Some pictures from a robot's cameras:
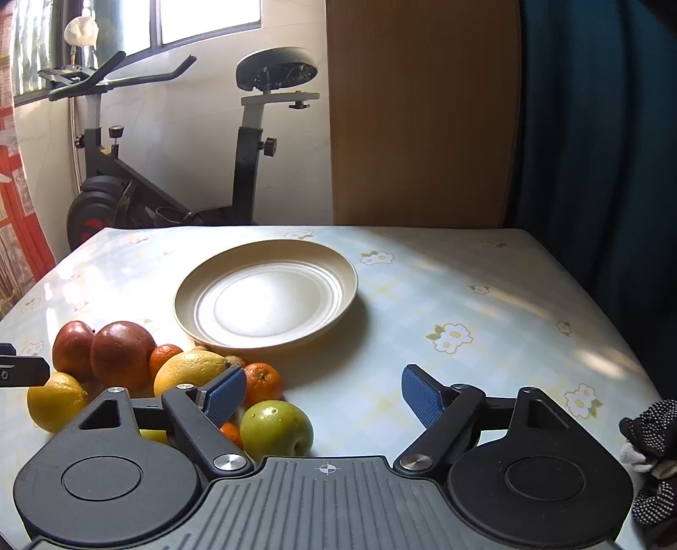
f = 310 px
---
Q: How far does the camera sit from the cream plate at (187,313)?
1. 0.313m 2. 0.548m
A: 1
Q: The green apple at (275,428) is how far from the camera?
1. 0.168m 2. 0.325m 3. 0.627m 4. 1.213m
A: 1
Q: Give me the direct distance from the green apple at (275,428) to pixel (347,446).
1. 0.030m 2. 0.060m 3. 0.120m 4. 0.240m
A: 2
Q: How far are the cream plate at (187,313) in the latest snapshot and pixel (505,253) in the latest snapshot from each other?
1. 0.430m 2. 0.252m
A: 1
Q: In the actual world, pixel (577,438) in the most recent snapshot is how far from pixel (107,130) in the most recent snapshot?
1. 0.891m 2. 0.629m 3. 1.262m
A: 3
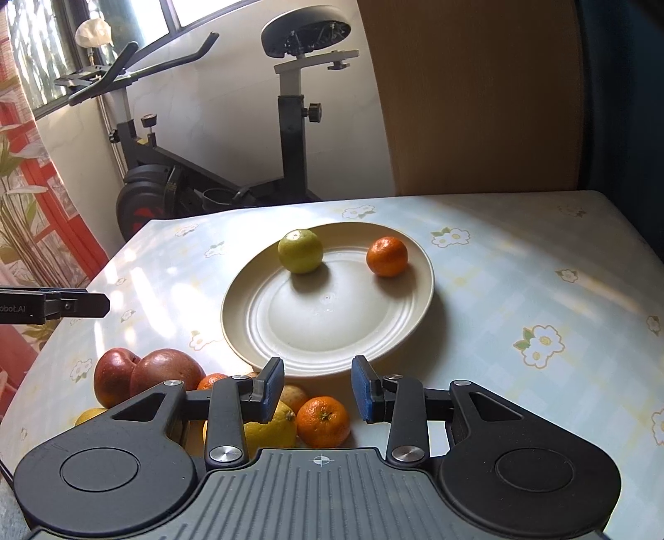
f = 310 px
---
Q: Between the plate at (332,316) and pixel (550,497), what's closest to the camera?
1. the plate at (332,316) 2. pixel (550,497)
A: 2
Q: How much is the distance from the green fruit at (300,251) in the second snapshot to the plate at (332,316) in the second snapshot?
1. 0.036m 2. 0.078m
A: 2
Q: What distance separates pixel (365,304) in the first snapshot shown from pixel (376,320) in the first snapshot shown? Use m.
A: 0.026m
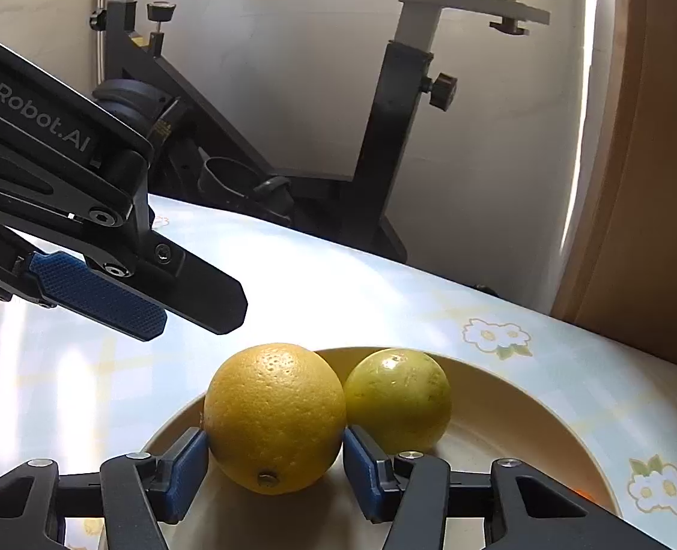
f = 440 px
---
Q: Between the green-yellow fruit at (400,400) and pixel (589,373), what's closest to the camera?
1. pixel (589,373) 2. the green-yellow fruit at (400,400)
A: 2
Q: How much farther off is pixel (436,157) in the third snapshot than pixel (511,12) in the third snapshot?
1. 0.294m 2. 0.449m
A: 2
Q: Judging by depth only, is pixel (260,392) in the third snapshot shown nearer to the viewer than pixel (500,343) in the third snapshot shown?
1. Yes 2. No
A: 1
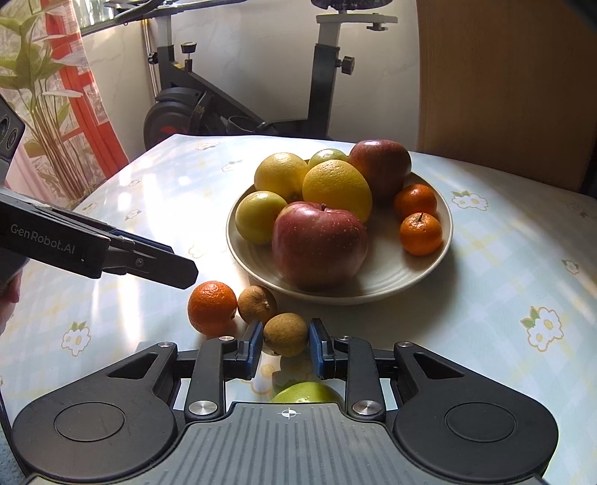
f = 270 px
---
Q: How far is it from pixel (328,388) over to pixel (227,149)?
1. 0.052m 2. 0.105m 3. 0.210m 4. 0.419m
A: 4
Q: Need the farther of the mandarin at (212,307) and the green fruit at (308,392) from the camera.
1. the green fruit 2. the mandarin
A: 2
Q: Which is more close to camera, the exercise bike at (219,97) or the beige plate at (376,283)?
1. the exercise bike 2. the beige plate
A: 2
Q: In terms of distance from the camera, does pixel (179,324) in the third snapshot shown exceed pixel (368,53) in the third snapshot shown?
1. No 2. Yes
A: 1
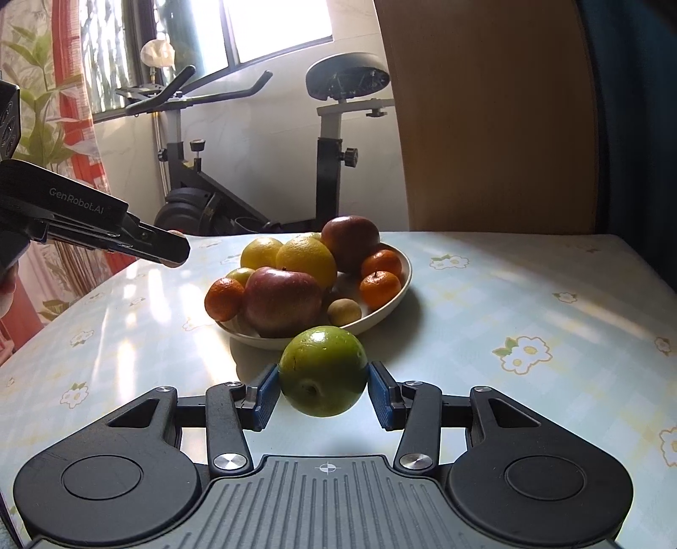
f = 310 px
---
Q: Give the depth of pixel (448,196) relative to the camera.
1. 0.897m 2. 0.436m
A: 2
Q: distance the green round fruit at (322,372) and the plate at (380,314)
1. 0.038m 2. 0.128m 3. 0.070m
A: 2
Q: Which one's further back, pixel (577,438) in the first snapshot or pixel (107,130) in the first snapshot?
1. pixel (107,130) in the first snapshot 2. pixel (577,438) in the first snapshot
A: 1
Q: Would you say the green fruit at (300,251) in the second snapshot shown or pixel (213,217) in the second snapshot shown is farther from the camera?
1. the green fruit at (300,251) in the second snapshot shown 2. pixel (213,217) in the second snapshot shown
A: 2
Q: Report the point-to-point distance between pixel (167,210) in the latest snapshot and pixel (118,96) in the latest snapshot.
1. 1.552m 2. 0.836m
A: 2
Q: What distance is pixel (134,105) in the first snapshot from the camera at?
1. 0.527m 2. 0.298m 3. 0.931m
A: 3
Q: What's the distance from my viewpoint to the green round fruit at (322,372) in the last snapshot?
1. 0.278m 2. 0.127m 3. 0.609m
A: 2
